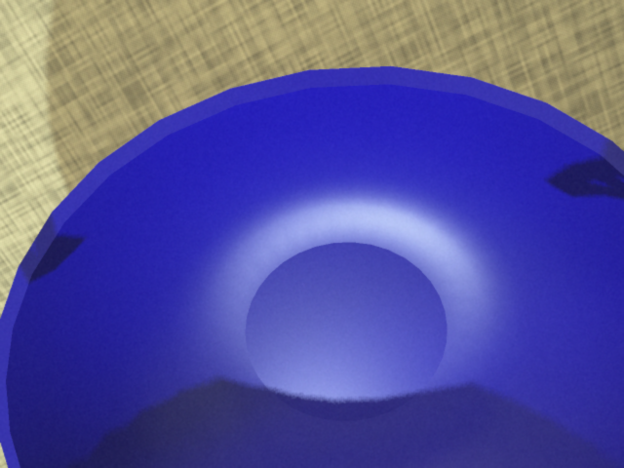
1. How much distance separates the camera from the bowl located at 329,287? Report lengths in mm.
around 148 millimeters
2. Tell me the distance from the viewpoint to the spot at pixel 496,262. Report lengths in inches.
around 5.4 inches
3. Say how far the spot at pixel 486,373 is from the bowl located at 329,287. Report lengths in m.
around 0.059 meters
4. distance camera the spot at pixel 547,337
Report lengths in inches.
around 5.4 inches
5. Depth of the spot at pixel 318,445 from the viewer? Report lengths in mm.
around 165 millimeters
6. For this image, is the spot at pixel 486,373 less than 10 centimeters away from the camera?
no
